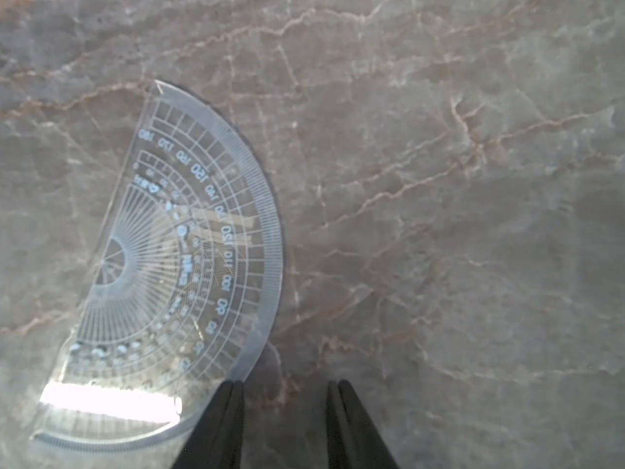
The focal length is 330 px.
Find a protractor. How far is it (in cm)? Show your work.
Location: (186, 268)
Edges: (94, 258), (272, 321)
Span in the image = sqrt((272 - 94)^2 + (321 - 258)^2) = 189 px
Actual span ≈ 5.7 cm
Depth = focal length * actual span / span in the image = 330 * 5.7 / 189 = 10.0 cm
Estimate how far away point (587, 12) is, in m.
0.106
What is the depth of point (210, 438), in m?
0.071
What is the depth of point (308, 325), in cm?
10.0
